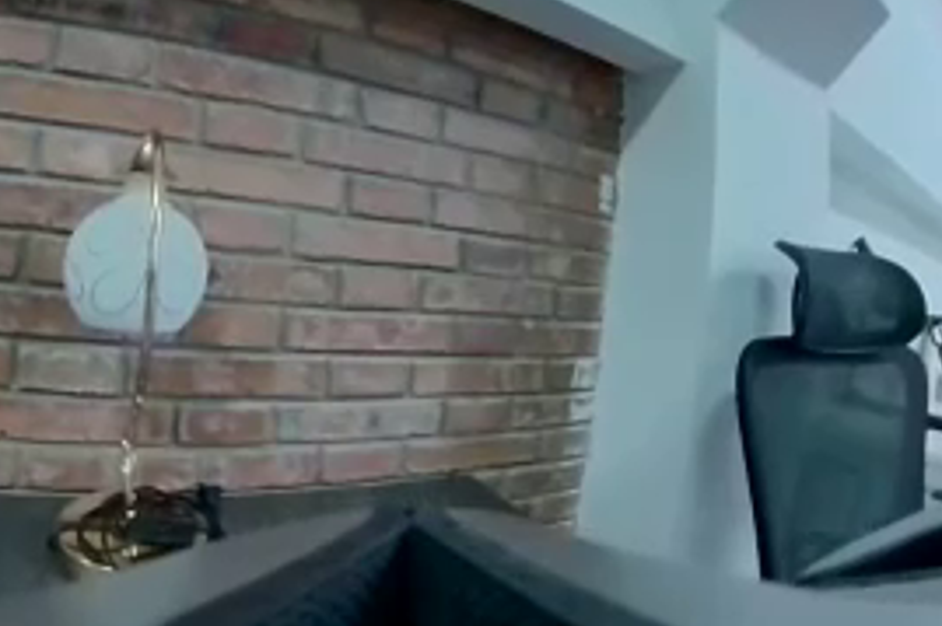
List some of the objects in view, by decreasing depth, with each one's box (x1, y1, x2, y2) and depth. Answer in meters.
black office chair: [735, 241, 928, 581]; 0.624 m
gold table lamp: [53, 133, 214, 577]; 0.420 m

